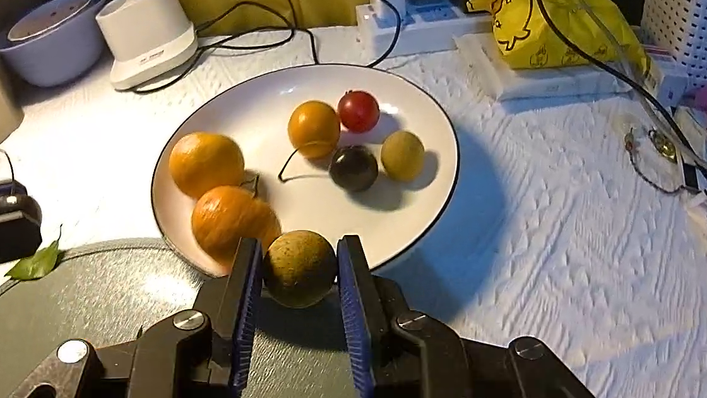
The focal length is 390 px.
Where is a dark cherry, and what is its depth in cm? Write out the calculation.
Pixel: (354, 169)
Edges: (334, 154), (374, 181)
Span in the image = sqrt((374 - 334)**2 + (181 - 154)**2) = 48 px
Physical span ~ 2.6 cm
Depth = focal length * physical span / span in the image = 390 * 2.6 / 48 = 21.1 cm
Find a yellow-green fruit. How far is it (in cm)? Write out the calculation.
Pixel: (403, 156)
Edges: (402, 130), (402, 182)
Span in the image = 182 - 130 = 52 px
Physical span ~ 2.9 cm
Depth = focal length * physical span / span in the image = 390 * 2.9 / 52 = 21.8 cm
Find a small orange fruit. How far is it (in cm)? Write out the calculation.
Pixel: (314, 124)
Edges: (314, 100), (314, 162)
Span in the image = 162 - 100 = 62 px
Physical span ~ 3.7 cm
Depth = focal length * physical span / span in the image = 390 * 3.7 / 62 = 23.3 cm
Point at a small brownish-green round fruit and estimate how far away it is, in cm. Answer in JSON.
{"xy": [300, 267], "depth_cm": 11.3}
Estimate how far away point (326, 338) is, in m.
0.160
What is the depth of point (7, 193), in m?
0.136
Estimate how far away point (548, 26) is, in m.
0.220
